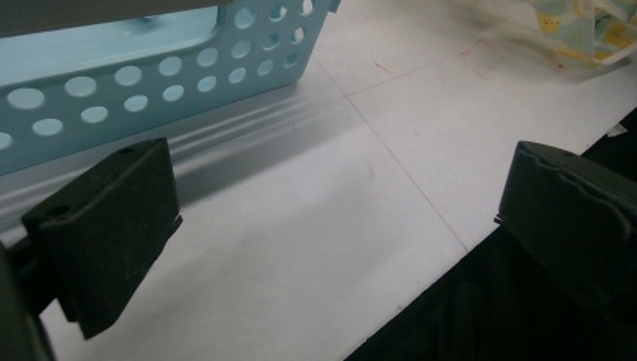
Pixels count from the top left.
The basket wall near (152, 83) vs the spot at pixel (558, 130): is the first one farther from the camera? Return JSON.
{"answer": false}
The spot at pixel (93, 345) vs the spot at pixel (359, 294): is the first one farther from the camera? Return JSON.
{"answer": false}
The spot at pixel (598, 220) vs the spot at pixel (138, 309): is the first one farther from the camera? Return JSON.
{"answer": false}
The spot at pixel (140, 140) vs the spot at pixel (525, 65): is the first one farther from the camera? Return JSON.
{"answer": false}
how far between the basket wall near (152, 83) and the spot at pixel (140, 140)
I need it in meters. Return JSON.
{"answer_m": 0.032}
